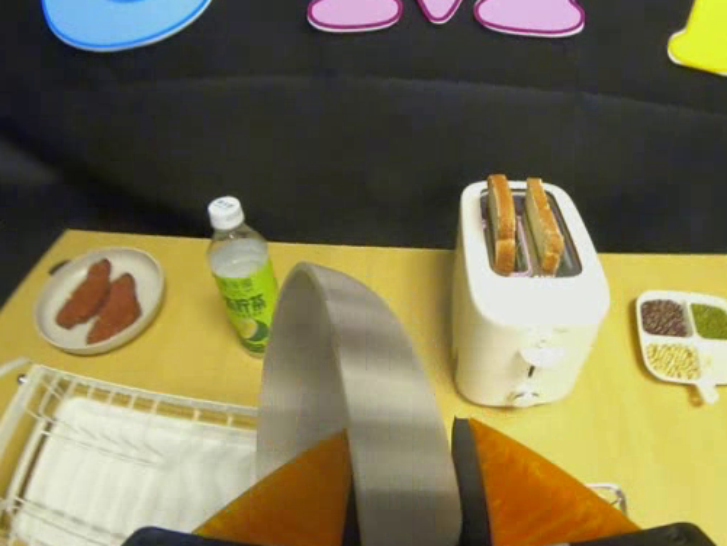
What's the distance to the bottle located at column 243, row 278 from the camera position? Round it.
Estimated at 42cm.
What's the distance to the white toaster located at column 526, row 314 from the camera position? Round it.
Estimated at 35cm.
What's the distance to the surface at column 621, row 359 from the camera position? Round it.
Estimated at 46cm.
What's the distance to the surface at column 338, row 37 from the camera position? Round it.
Estimated at 50cm.
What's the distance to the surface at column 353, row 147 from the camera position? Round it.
Estimated at 61cm.
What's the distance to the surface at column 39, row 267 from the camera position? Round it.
Estimated at 62cm.
